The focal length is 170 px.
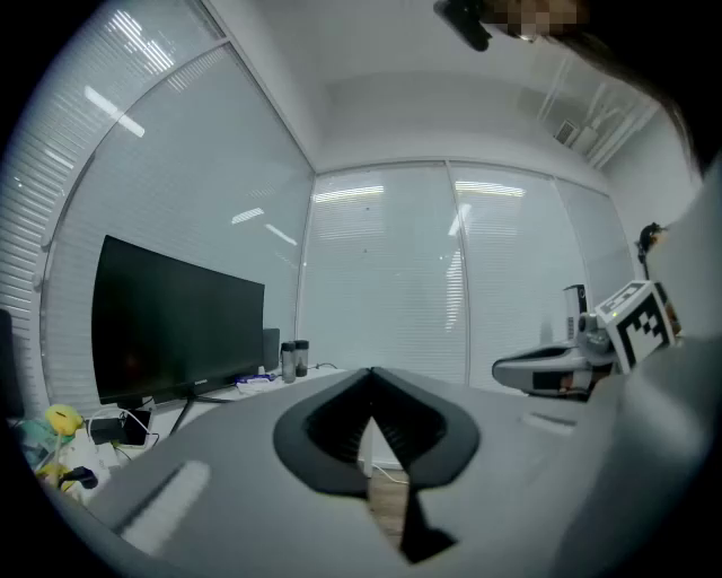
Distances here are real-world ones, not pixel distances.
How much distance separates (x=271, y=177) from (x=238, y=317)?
2.857 feet

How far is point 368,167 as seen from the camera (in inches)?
52.31

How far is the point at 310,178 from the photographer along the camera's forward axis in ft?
4.458

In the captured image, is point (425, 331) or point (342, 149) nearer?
point (425, 331)

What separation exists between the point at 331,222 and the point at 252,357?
1.064 metres

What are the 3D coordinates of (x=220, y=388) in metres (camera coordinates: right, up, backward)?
(-0.582, -0.421, -0.502)

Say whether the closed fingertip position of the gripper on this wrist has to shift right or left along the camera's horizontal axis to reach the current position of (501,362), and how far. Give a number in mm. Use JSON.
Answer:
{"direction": "right", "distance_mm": 143}

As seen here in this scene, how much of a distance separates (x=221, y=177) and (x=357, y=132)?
1.551m

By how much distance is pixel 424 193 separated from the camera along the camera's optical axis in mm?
1173

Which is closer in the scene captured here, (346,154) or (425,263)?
(425,263)

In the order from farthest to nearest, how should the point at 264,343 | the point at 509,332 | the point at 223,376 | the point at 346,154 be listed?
the point at 346,154, the point at 509,332, the point at 264,343, the point at 223,376

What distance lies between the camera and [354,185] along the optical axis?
1313mm

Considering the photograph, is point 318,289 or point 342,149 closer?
point 318,289

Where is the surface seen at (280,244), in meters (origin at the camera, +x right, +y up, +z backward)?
(-0.544, 0.268, -1.023)

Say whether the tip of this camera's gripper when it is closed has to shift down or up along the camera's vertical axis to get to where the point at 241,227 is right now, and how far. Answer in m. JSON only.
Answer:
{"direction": "up", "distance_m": 0.344}

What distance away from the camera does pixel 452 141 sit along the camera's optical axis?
121.1 centimetres

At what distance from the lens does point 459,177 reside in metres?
1.144

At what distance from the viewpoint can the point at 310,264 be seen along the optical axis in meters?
1.245

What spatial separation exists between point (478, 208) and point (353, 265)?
103.9cm

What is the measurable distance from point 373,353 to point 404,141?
6.064ft

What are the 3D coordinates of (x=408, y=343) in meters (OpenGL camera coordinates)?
(0.280, -0.362, -1.004)

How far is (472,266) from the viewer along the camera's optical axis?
1011 millimetres

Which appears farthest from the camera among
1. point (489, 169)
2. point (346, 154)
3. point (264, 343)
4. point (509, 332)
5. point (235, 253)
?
point (346, 154)

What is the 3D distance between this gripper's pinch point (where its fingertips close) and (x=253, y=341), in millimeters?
713

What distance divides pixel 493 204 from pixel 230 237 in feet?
5.620

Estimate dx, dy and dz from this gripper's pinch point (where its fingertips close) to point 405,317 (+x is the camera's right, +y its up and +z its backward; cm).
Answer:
(25.4, -14.9, -92.8)

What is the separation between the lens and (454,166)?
117.3cm
